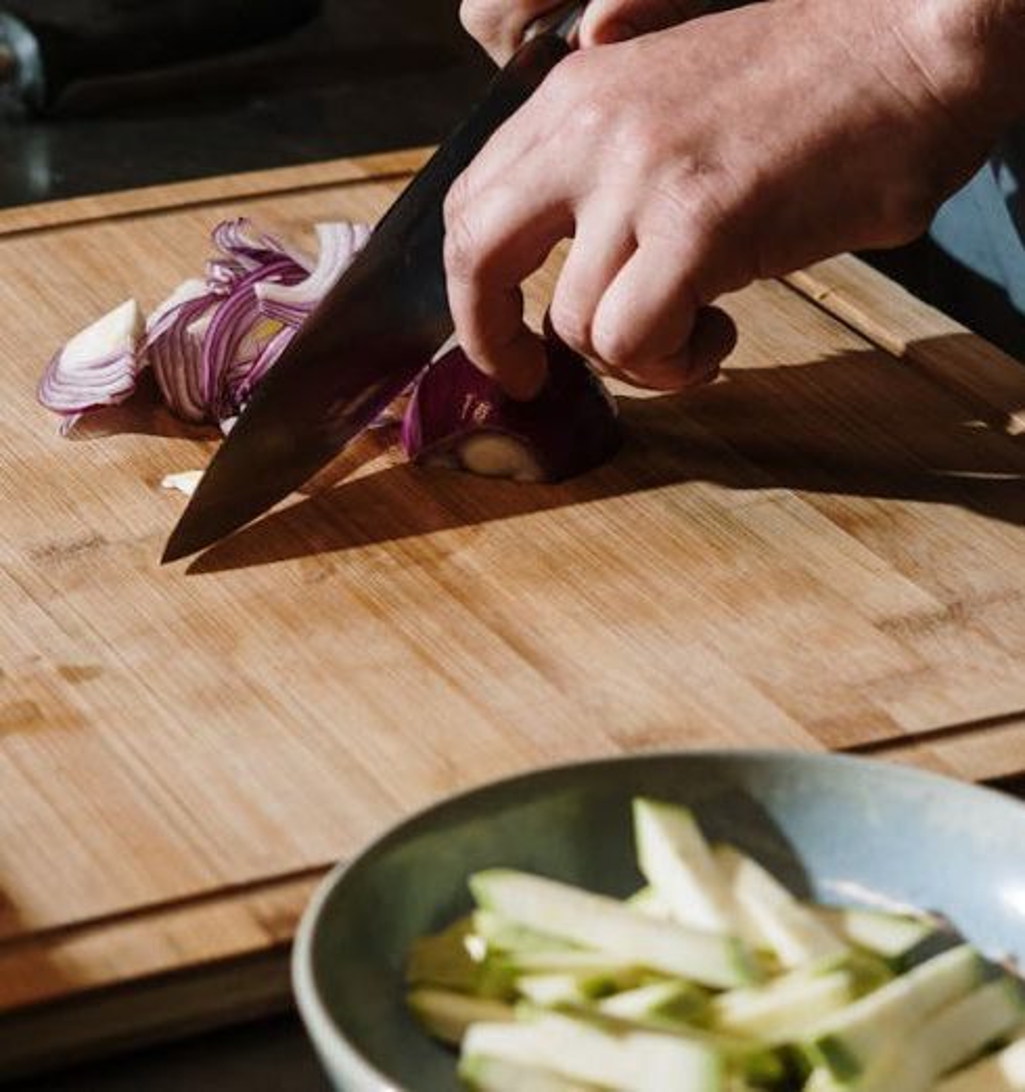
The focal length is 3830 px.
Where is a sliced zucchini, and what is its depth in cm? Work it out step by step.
Pixel: (613, 927)
Endpoints: (471, 881), (756, 975)
Span in the image = √((756 − 471)² + (975 − 881)²) = 300 px
Actual span ≈ 6.9 cm
Distance from the camera = focal length × actual span / span in the image = 3830 × 6.9 / 300 = 88.1 cm
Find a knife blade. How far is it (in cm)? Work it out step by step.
Pixel: (358, 325)
Endpoints: (174, 559), (580, 7)
Span in the image = √((580 − 174)² + (559 − 7)²) = 685 px
Actual span ≈ 20.7 cm
Distance from the camera = focal length × actual span / span in the image = 3830 × 20.7 / 685 = 115.7 cm
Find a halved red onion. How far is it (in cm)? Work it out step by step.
Pixel: (511, 425)
Endpoints: (404, 417), (618, 423)
Span in the image = √((618 − 404)² + (423 − 417)²) = 214 px
Actual span ≈ 6.5 cm
Distance from the camera = focal length × actual span / span in the image = 3830 × 6.5 / 214 = 116.3 cm
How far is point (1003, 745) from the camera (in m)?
1.034
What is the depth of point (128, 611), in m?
1.083
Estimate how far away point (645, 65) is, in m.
1.120
